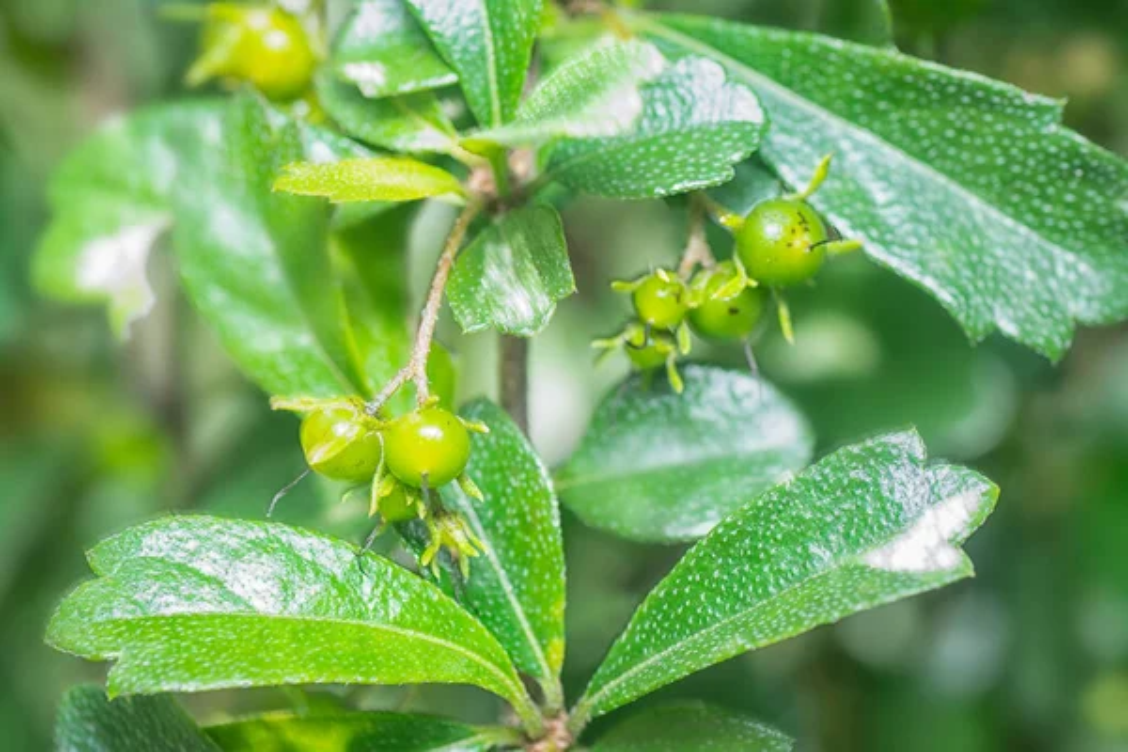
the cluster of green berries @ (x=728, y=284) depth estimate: 0.141 meters
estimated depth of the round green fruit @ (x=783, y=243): 0.138 meters
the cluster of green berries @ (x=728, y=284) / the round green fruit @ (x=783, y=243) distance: 0.005 meters
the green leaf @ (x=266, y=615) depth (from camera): 0.125 meters
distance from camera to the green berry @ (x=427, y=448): 0.126 meters
